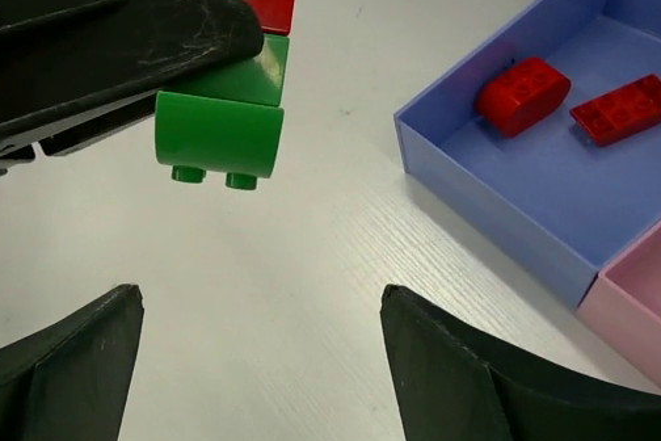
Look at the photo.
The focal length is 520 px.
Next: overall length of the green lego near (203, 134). 32 mm
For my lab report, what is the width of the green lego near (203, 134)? 19 mm
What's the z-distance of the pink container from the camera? 273 mm
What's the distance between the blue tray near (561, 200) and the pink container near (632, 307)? 122 mm
